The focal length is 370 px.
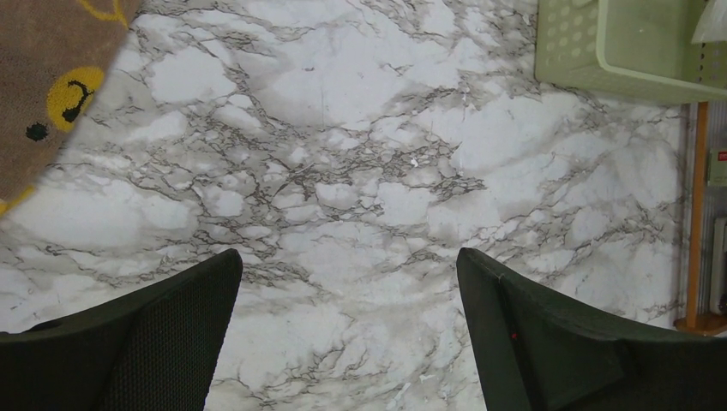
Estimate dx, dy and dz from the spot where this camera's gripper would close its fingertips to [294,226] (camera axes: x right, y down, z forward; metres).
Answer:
(-0.054, -0.005, 0.168)

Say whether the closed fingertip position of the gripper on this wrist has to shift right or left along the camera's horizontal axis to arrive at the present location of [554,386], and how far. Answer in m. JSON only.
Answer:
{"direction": "right", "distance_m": 0.046}

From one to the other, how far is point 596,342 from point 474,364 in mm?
389

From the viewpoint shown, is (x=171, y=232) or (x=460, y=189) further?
(x=460, y=189)

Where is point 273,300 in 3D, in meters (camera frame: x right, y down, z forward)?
(-0.079, 0.077, 0.317)

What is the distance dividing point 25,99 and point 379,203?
260 millimetres

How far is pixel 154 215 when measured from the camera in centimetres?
27.5

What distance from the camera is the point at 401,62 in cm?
34.2

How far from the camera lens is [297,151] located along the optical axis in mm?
312

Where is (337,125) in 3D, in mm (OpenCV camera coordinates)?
(-26, -74, 323)

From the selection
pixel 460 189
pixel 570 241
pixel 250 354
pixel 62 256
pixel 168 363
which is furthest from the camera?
pixel 570 241

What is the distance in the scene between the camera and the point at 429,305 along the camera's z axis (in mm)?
379

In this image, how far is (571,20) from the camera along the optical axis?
352 mm

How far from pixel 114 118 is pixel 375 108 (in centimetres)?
20.3

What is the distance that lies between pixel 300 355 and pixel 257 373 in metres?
0.039

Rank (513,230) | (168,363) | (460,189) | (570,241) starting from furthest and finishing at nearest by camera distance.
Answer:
(570,241) → (513,230) → (460,189) → (168,363)

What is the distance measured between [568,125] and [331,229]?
1.015ft

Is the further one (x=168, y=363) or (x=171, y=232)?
(x=171, y=232)

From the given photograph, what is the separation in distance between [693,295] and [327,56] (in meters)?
0.609

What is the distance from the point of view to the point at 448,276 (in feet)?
1.265

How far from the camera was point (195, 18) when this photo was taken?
0.895 ft

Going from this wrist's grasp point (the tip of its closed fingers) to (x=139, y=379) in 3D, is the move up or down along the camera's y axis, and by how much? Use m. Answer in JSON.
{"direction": "down", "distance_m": 0.019}

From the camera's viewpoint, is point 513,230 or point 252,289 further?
point 513,230

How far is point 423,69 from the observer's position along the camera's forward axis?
35.1 cm

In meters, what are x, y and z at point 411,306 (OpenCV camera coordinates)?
(0.045, 0.097, 0.372)

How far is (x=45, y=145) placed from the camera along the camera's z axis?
0.778 feet

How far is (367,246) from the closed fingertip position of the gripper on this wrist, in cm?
19.8
